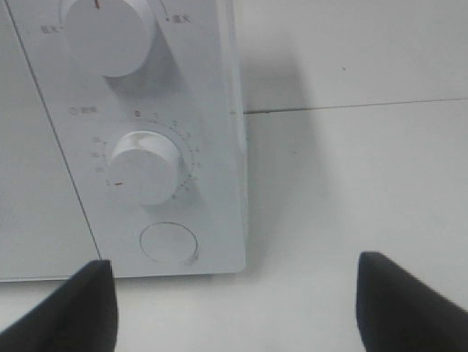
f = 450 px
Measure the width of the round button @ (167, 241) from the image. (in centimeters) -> Width-wise, the round button @ (167, 241) comes in at 3.6 centimeters.
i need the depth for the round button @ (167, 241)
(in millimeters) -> The camera is separated from the round button @ (167, 241) by 281 millimeters.
